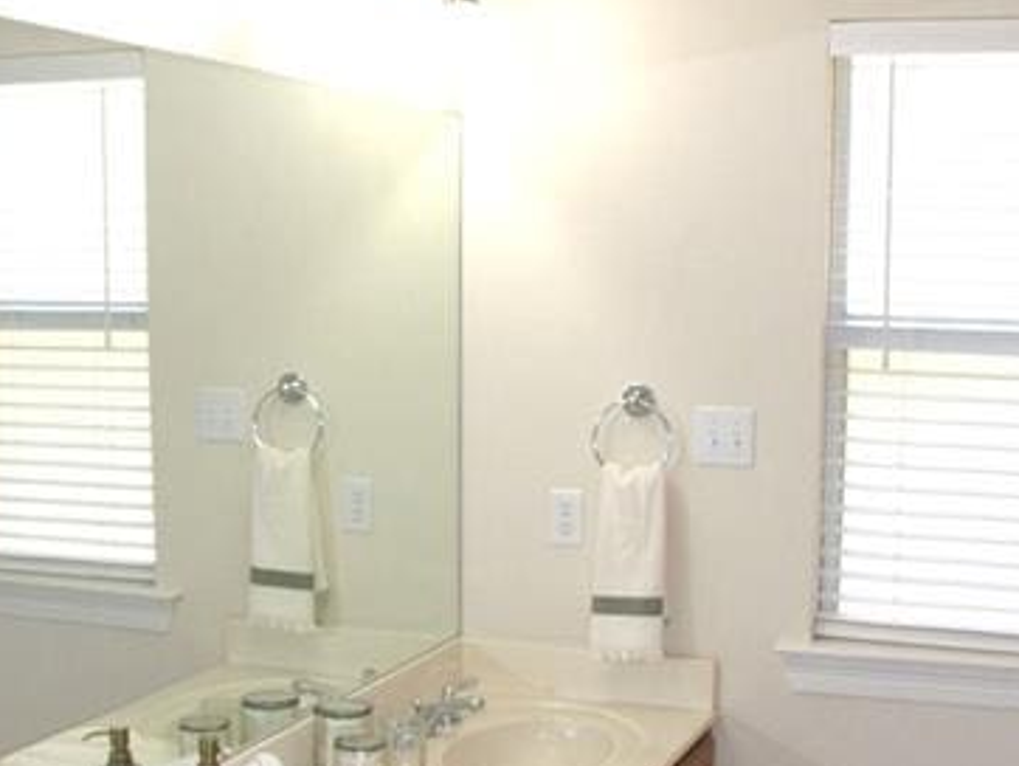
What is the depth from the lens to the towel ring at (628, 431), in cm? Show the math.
Edge pixels: (590, 435), (677, 435)
Actual span across the view ≈ 17.0 cm
Apparent span = 677 - 590 = 87 px
Focal length ≈ 1710 px
Distance from the camera = focal length · actual span / apparent span = 1710 · 17.0 / 87 = 334.1 cm
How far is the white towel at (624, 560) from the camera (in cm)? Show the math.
Edge pixels: (633, 465), (625, 659)
Actual span across the view ≈ 37.2 cm
Apparent span = √((633 - 625)² + (659 - 465)²) = 194 px
Distance from the camera = focal length · actual span / apparent span = 1710 · 37.2 / 194 = 327.9 cm
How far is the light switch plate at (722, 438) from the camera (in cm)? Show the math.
Edge pixels: (689, 437), (755, 437)
Actual span across the view ≈ 12.8 cm
Apparent span = 755 - 689 = 66 px
Distance from the camera = focal length · actual span / apparent span = 1710 · 12.8 / 66 = 331.6 cm
